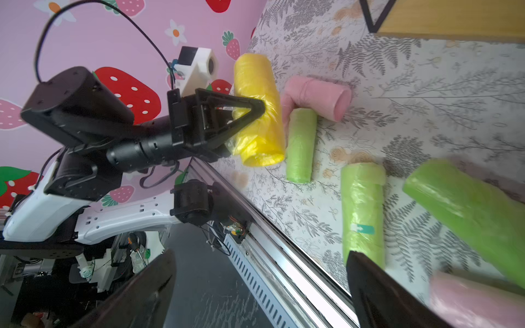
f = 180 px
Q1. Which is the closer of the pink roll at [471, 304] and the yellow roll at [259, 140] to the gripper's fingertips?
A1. yellow roll

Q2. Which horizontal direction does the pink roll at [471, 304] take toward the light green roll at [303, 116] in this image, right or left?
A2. left

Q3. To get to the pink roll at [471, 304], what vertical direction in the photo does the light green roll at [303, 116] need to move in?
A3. down

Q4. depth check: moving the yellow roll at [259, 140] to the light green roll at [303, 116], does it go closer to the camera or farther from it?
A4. farther

